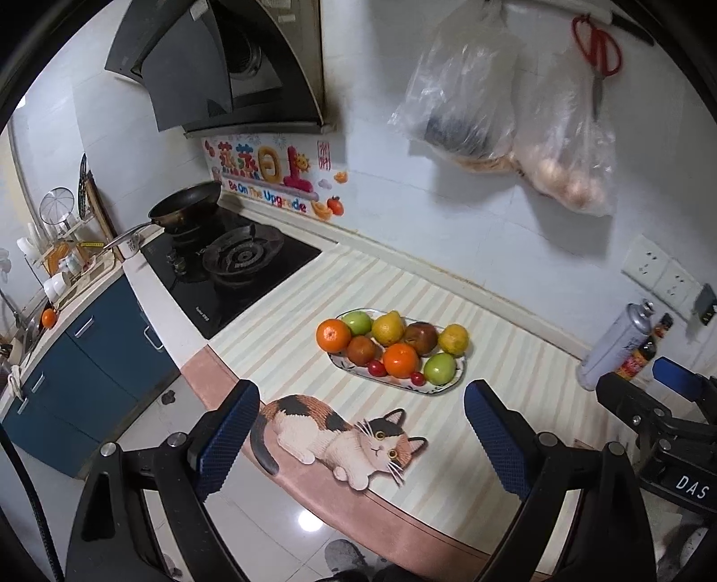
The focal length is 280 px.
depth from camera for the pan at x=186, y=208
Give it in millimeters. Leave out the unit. 751
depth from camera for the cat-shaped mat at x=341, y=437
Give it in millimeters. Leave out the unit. 427
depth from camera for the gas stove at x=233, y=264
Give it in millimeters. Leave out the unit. 706
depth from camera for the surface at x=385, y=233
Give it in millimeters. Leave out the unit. 690
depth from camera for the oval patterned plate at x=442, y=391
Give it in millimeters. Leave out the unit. 482
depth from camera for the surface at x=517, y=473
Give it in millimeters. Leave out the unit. 63
